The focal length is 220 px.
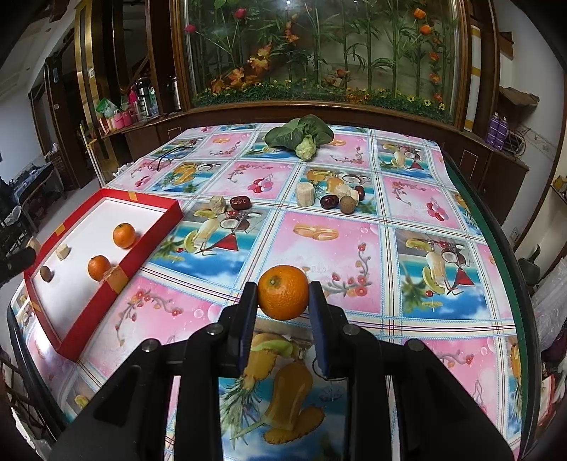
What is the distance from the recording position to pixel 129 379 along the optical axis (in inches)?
1.77

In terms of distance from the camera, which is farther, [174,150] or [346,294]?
[174,150]

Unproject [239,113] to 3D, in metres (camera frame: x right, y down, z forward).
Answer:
(-0.252, -0.719, 1.150)

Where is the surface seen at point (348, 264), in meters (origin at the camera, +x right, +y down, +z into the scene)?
(0.069, 0.032, 0.215)

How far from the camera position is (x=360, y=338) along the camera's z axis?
0.228 ft

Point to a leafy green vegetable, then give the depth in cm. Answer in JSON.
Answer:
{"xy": [299, 137], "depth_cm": 38.1}

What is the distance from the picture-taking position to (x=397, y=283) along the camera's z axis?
7.57 inches

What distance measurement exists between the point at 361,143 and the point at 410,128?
0.82 metres

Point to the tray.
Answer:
[96,301]

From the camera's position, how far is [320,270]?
0.21m

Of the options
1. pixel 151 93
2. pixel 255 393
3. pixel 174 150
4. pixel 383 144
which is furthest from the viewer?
pixel 151 93

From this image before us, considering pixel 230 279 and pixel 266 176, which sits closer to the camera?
pixel 230 279

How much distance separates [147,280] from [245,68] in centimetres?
130.1

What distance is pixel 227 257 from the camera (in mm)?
230

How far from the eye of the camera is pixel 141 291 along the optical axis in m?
0.20

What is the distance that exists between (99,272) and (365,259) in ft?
0.99

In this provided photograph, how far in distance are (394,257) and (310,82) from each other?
1209 mm

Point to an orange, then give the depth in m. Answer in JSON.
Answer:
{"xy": [282, 292], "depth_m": 0.106}

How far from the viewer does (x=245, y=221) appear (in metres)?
0.27

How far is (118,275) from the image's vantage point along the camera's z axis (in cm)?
18.8

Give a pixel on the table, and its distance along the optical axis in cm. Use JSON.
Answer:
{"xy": [443, 284], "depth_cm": 18.3}
